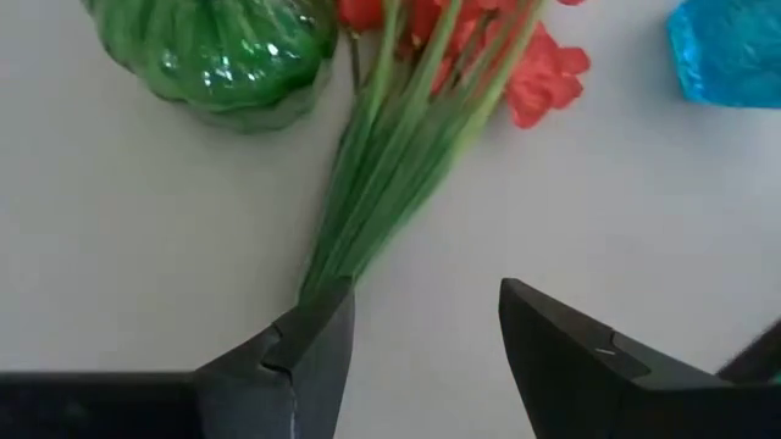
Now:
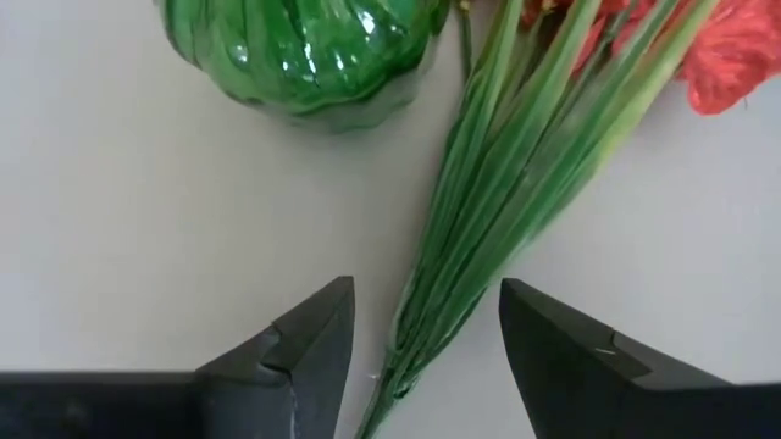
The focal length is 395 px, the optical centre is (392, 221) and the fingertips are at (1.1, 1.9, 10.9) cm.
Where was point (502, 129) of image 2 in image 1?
[380, 134]
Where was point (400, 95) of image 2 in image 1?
[302, 105]
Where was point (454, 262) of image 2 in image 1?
[345, 238]
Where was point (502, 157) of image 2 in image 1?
[380, 155]
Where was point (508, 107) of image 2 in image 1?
[385, 117]
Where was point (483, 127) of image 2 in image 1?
[367, 131]
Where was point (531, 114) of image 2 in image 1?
[401, 122]
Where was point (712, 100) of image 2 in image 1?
[525, 119]
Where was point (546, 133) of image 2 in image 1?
[413, 138]
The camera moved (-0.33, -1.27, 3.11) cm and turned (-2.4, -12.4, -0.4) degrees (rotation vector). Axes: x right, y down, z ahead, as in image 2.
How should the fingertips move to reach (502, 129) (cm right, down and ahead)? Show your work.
Same point in image 1: (380, 134)
Lens distortion: small
Corrected for the turn = (380, 134) rotated by (2.4, 12.4, 0.4) degrees = (467, 115)
Shift in x = 467 - 502 = -35 px
Pixels from centre = 467 - 392 = 75 px
Depth = (focal length · move right - pixels from centre · move ahead) / shift = (395 · (-0.33) - 75 · 3.11) / (-35) = (-130.35 - 233.25) / (-35) = -363.6 / (-35) = 10.4 cm
Right of the camera = (x - centre x) · depth / focal length = (502 - 392) · 10.4 / 395 = 2.9 cm
Down from the camera = (y - centre y) · depth / focal length = (129 - 221) · 10.4 / 395 = -2.4 cm
Offset = (right, down, depth) - fingertips = (2.9, -2.4, 10.4) - (1.1, 1.9, 10.9) = (1.8, -4.3, -0.5) cm
If I closed now, would that point be between the fingertips? no
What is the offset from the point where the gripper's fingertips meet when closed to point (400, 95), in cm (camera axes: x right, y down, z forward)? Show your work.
Same point in image 1: (302, 105)
Lens distortion: small
Corrected for the turn = (302, 105) rotated by (2.4, 12.4, 0.4) degrees = (389, 90)
Shift in x = 389 - 400 = -11 px
Pixels from centre = 389 - 392 = -3 px
Depth = (focal length · move right - pixels from centre · move ahead) / shift = (395 · (-0.33) - (-3) · 3.11) / (-11) = (-130.35 - (-9.33)) / (-11) = -121.02 / (-11) = 11.0 cm
Right of the camera = (x - centre x) · depth / focal length = (400 - 392) · 11.0 / 395 = 0.2 cm
Down from the camera = (y - centre y) · depth / focal length = (95 - 221) · 11.0 / 395 = -3.5 cm
Offset = (right, down, depth) - fingertips = (0.2, -3.5, 11.0) - (1.1, 1.9, 10.9) = (-0.9, -5.4, 0.1) cm
If I closed now, would that point be between the fingertips? no
